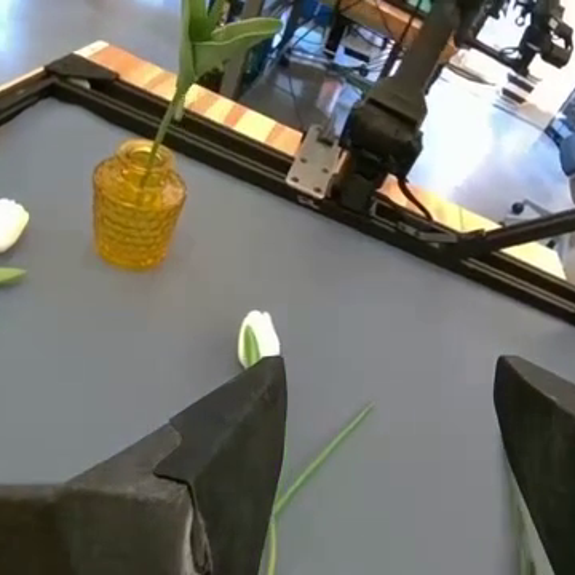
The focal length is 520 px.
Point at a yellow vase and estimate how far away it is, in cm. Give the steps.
Position in the image: (138, 202)
Opposite edges: (139, 139), (139, 269)
Span in the image = 269 − 139 = 130 px
Physical span ≈ 10.8 cm
Depth = focal length × physical span / span in the image = 520 × 10.8 / 130 = 43.2 cm
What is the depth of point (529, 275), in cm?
70.8
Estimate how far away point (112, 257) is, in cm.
43.9
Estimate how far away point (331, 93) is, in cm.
291.2
